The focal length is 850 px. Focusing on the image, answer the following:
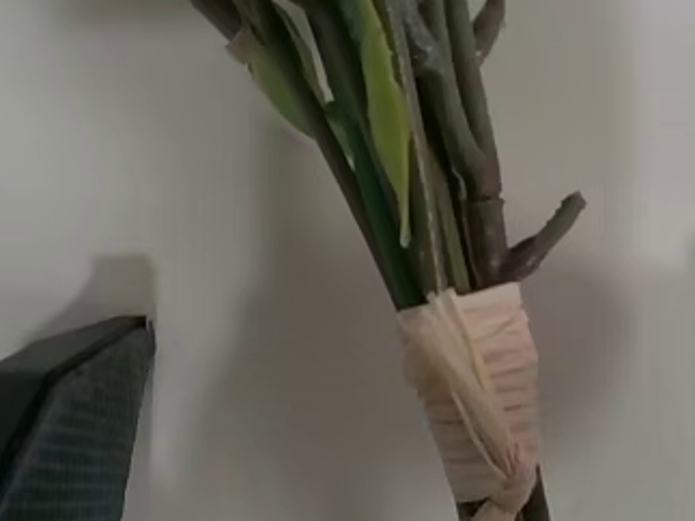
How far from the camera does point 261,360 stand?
4.24 inches

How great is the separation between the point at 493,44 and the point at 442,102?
0.030m

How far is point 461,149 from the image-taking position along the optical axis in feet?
0.304

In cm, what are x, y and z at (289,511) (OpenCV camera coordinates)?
(-0.7, 3.1, 10.4)

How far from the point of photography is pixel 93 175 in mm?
111

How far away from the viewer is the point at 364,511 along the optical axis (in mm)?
104

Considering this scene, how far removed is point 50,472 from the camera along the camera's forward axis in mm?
73

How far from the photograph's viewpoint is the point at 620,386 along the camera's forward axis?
0.353 feet

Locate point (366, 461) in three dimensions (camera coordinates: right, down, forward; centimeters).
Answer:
(0.2, 2.5, 10.5)

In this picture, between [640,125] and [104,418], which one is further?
[640,125]

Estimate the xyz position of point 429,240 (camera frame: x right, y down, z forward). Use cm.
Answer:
(0.9, -0.2, 9.1)

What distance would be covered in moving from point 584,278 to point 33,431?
7.2 centimetres

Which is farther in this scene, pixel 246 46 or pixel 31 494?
pixel 246 46

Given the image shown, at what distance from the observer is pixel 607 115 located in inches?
4.66

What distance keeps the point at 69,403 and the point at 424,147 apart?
0.145 feet

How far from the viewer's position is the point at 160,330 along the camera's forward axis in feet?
0.355

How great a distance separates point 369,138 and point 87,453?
43 millimetres

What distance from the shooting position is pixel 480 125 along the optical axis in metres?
0.095

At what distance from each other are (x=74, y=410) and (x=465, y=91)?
5.3cm

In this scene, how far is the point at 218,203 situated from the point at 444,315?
0.038 m
